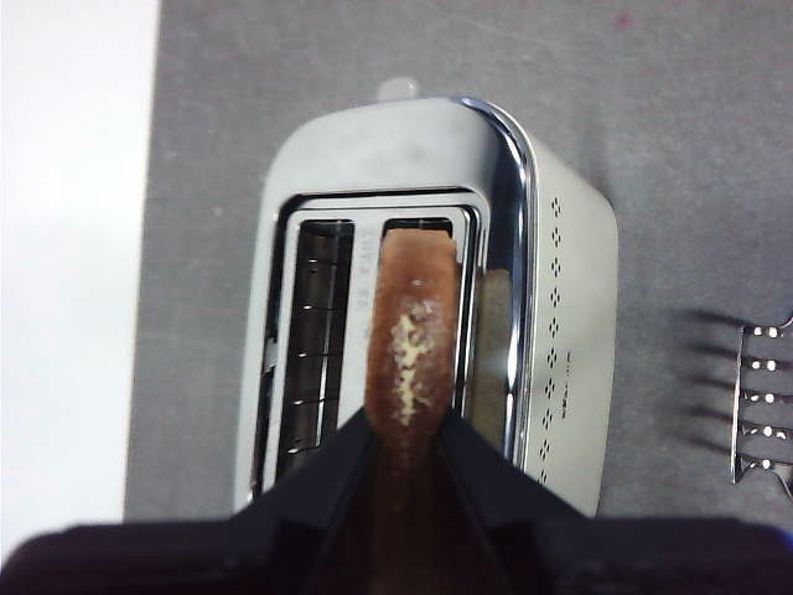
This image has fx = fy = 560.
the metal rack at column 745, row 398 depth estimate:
13.2 inches
